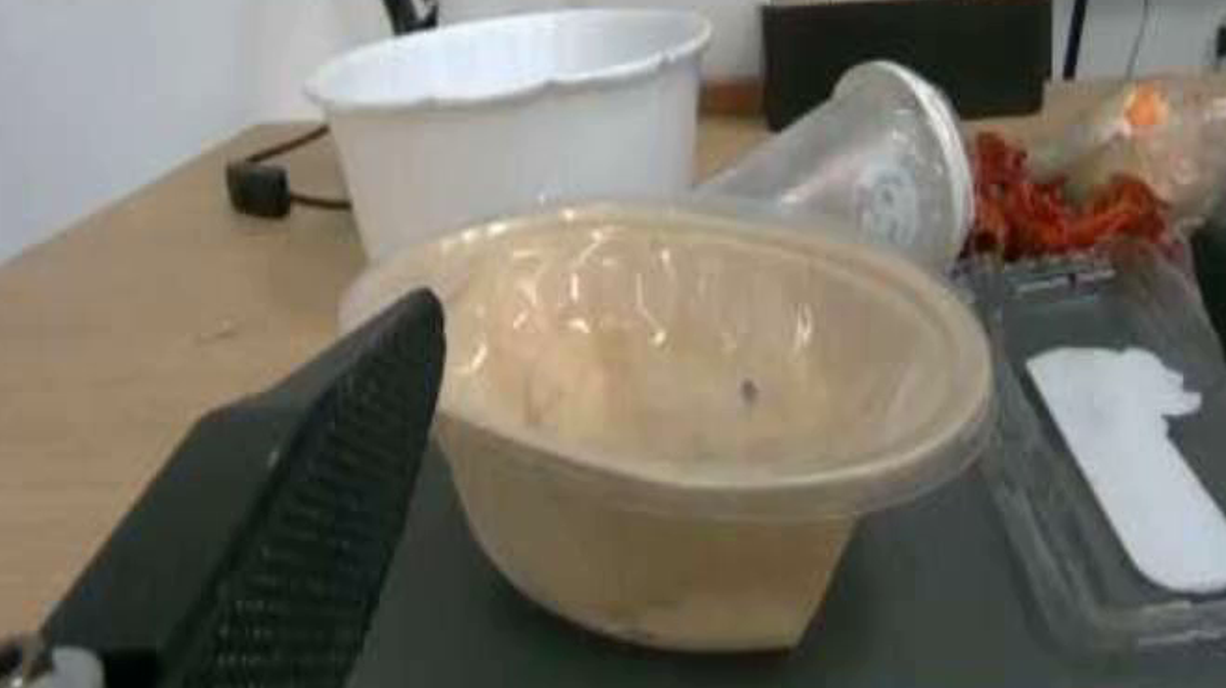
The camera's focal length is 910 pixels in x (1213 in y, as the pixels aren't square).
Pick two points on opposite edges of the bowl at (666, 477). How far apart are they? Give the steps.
True span ≈ 13.3 cm
Opposite edges: (666, 209), (666, 646)
Span in pixels = 646 - 209 = 437 px
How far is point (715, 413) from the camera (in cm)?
30.3
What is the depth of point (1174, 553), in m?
0.27
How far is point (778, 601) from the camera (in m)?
0.23
